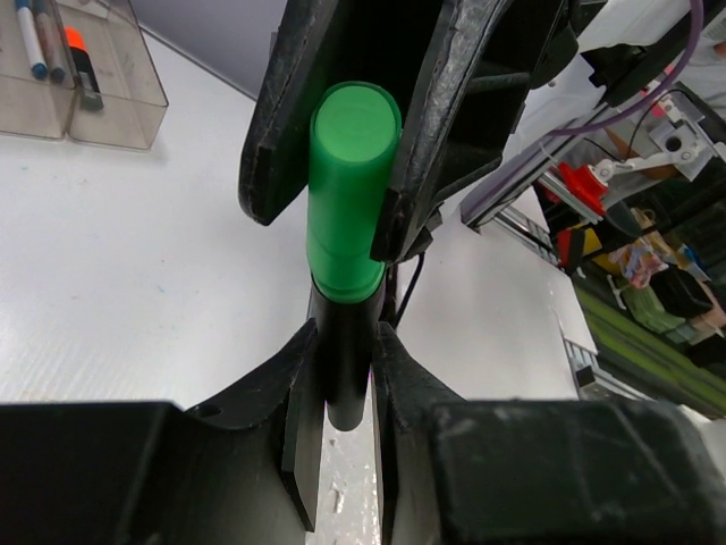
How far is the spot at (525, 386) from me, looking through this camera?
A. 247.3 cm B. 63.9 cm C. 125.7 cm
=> B
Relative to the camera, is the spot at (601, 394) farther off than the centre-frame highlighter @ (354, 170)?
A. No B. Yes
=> B
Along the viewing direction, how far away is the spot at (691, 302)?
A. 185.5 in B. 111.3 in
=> B
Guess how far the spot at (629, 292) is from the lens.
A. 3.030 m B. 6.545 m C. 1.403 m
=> A
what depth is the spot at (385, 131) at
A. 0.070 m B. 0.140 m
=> A
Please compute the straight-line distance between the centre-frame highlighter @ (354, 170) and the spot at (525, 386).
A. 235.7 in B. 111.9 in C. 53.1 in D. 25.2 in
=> D
